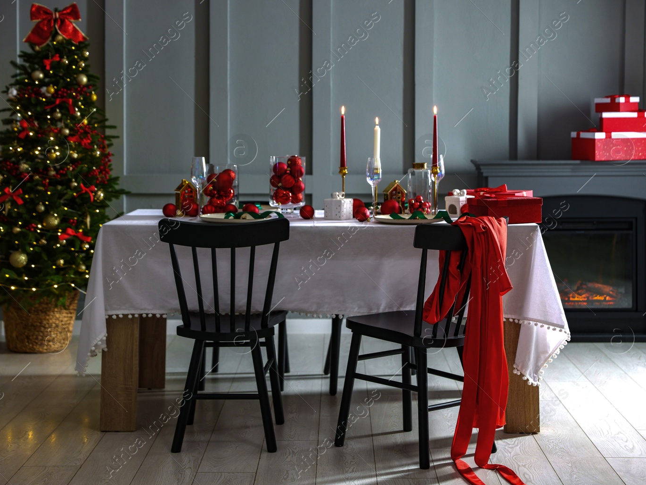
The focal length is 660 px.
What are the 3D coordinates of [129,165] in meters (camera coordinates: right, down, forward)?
(-1.17, -0.47, 4.06)

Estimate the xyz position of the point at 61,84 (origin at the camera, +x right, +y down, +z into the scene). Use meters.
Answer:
(-1.40, -0.84, 3.58)

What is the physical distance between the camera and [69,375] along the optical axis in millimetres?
3226

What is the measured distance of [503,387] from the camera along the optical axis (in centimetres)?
224

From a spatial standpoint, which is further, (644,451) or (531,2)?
(531,2)

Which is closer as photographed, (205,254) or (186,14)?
(205,254)

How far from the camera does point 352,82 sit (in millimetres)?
4023

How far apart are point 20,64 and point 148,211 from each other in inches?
51.5

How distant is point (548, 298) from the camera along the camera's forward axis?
2.32 meters

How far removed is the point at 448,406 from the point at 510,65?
250 cm

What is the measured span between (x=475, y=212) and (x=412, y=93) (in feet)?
5.78

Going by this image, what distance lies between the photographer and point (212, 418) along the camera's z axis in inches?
105

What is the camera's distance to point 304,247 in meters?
2.44

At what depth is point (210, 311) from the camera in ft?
8.31

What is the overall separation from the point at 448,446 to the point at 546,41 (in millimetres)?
2684

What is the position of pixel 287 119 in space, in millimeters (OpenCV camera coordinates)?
(-214, -744, 4034)

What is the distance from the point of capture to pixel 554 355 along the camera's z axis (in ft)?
7.70

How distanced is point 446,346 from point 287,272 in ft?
2.17

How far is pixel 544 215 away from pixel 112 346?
2576mm

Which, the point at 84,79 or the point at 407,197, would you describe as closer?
the point at 407,197

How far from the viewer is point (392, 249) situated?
2.45 metres
